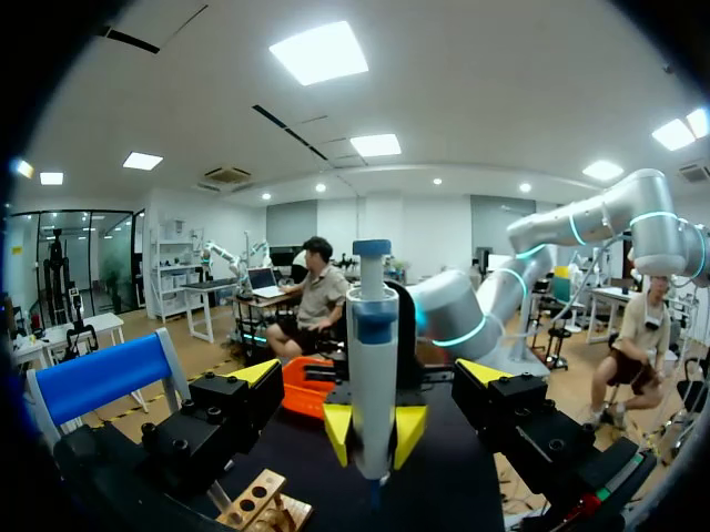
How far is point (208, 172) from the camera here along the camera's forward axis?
3058 millimetres

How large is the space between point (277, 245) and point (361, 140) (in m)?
4.18

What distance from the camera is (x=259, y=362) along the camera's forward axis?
2163 mm

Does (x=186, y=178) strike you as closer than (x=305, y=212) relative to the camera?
Yes

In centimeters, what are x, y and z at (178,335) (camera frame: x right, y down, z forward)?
(-279.0, 86.3, 259.4)

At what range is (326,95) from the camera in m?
1.68

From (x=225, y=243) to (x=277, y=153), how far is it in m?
2.96

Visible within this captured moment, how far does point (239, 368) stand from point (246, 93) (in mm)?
2658

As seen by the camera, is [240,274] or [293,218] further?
[293,218]

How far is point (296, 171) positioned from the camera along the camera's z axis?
3777 millimetres

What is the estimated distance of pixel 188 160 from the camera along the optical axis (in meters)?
2.39

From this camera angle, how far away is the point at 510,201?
451.6 cm

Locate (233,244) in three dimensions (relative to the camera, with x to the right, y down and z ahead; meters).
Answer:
(-3.233, -0.803, 5.068)

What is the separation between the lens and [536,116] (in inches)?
59.35

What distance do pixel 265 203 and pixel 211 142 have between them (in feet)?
11.67

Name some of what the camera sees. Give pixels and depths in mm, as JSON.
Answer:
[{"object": "pipette", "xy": [372, 367], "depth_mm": 101}]

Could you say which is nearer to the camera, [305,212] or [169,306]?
[169,306]

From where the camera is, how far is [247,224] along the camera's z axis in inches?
217.37
